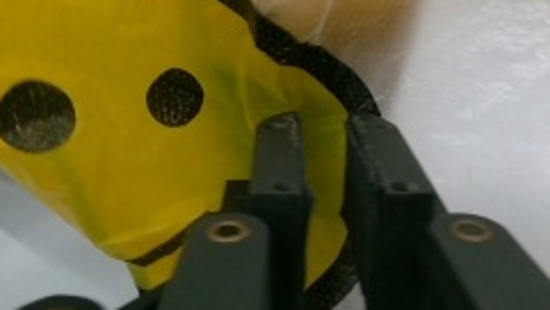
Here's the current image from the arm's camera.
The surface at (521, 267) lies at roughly 6.0 cm from the camera.
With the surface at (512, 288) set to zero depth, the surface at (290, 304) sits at 2.3 cm.
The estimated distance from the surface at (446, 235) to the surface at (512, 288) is 1.2 cm.
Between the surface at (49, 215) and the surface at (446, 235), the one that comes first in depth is the surface at (446, 235).
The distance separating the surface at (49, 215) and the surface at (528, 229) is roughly 20.7 cm.
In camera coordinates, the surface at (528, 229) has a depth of 19.9 cm.
